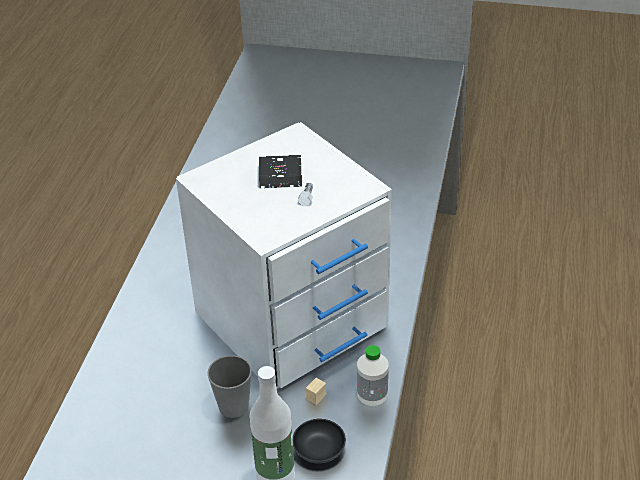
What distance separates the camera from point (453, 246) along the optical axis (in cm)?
343.1

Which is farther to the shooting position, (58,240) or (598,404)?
(58,240)

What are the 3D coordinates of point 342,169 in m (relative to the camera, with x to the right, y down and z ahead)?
(0.046, -0.145, 2.116)

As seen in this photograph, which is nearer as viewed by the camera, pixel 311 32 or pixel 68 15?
pixel 311 32

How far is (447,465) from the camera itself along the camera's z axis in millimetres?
2759

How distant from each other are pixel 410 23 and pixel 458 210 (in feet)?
2.464

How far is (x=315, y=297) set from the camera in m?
2.072

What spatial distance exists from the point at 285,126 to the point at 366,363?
1035 millimetres

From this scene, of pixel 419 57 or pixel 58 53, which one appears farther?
pixel 58 53

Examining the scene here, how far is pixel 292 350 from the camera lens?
6.949ft

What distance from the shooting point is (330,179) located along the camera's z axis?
2.092m

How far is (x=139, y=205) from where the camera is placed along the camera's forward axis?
364.0cm

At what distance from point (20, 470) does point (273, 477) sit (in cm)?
111.6

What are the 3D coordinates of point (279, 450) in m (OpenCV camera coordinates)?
(-0.075, 0.390, 1.901)

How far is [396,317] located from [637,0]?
282.0cm

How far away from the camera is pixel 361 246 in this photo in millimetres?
2027

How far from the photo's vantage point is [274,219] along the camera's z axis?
2000 mm

